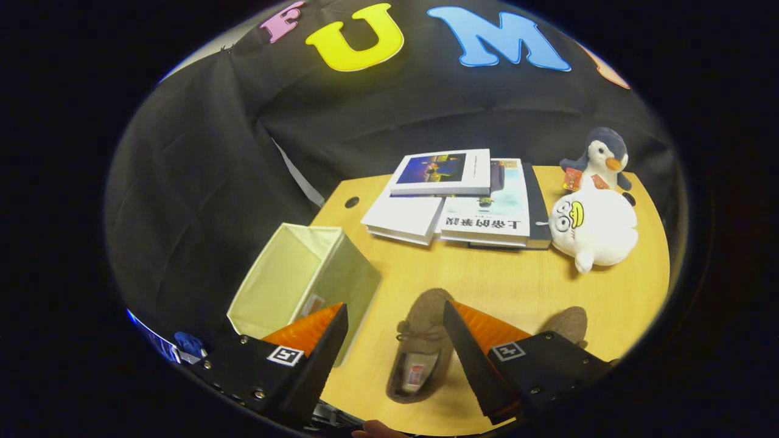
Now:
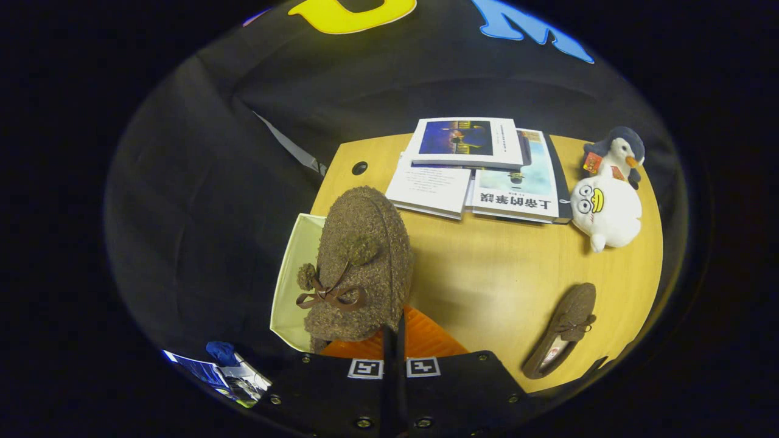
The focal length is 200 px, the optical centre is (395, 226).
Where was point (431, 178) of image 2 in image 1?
[405, 205]
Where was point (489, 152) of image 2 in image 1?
[458, 178]
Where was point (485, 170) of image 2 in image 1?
[455, 197]
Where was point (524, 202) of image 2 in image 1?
[491, 223]
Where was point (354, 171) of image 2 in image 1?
[346, 205]
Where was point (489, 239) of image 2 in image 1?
[457, 266]
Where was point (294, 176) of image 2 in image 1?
[296, 203]
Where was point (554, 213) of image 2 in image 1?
[524, 232]
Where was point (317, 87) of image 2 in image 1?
[326, 124]
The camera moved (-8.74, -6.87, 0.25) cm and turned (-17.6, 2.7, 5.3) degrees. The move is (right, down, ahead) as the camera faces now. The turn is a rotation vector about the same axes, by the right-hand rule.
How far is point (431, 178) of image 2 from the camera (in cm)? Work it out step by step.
Match in image 1: (405, 205)
Lens distortion: too large to triangulate
Depth by eye ≈ 40.3 cm
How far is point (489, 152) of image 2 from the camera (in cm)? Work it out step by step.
Match in image 1: (458, 178)
Lens distortion: too large to triangulate
Depth by eye ≈ 34.3 cm
